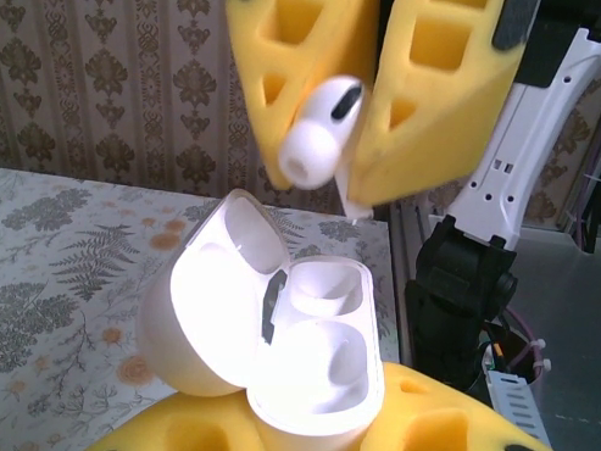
how big is the earbud lengthwise
Use cm. Roughly is fine. Answer in JSON.
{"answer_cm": 2}
Nearer to camera: the lid, or the earbud? Answer in JSON.
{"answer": "lid"}
How far should the jaws open to grab the earbud? Use cm. Roughly is fine. Answer in JSON.
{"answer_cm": 1}
